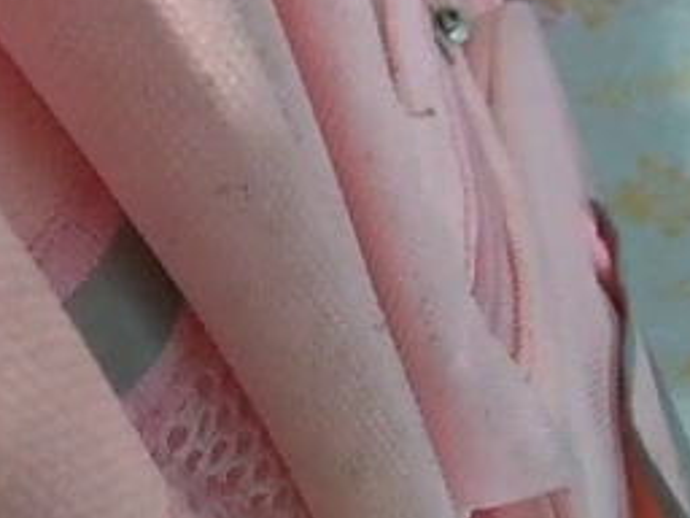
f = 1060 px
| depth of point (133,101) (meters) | 0.099 |
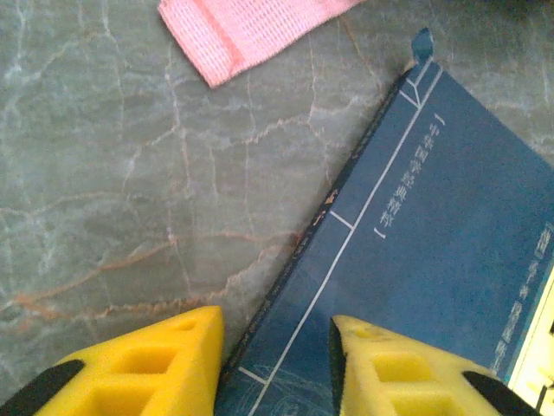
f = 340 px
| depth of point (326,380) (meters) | 0.095 |
